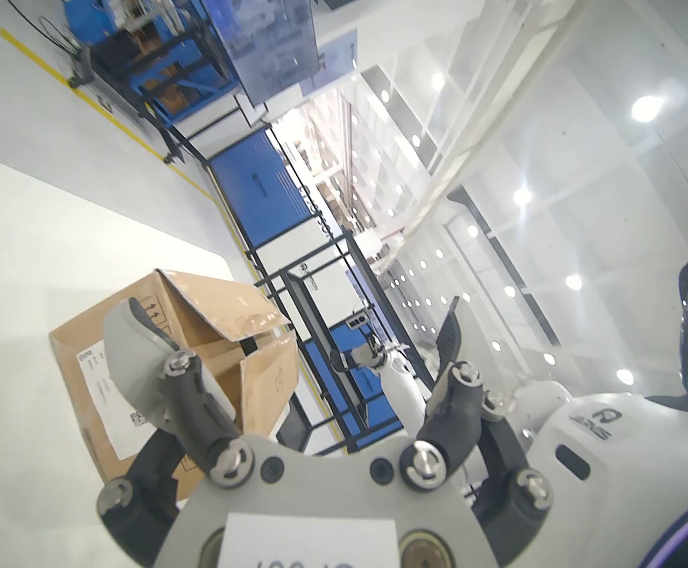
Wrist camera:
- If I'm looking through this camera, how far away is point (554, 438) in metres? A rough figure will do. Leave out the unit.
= 0.4
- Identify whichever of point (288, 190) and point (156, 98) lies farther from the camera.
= point (288, 190)
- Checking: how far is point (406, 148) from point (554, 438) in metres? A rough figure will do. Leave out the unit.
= 5.4
